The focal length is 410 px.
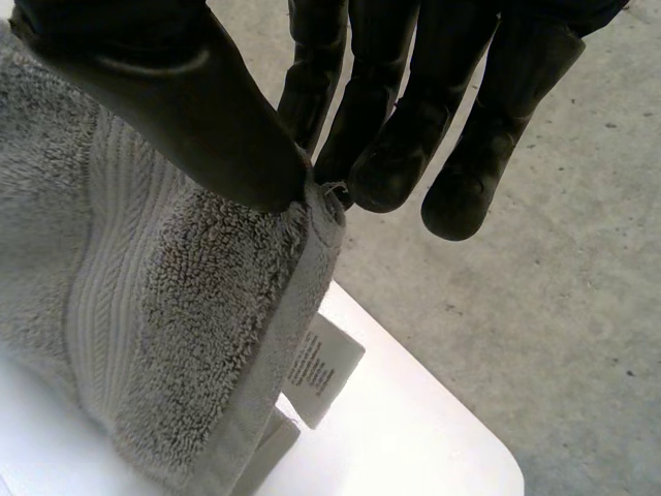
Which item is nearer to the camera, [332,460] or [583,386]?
[332,460]

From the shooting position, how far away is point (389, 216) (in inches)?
26.93

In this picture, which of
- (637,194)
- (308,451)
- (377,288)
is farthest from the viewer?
(377,288)

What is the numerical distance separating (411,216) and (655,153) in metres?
0.33

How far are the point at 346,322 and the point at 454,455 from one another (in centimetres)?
24.2

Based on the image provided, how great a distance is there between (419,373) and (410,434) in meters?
0.13

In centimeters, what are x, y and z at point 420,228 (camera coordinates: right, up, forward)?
(15.3, 2.6, 66.5)

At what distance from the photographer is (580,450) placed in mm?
593

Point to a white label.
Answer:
(322,370)

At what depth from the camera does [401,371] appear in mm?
637

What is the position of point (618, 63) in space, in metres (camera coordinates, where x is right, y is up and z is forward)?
(0.384, 0.239, 0.531)

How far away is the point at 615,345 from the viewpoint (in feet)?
1.84

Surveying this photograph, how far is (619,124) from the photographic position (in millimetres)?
536

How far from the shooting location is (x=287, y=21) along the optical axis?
2.398ft

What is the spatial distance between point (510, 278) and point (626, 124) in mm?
254

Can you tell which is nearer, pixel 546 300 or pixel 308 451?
pixel 308 451

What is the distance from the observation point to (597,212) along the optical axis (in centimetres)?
55.6

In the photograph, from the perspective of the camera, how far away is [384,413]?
548 mm
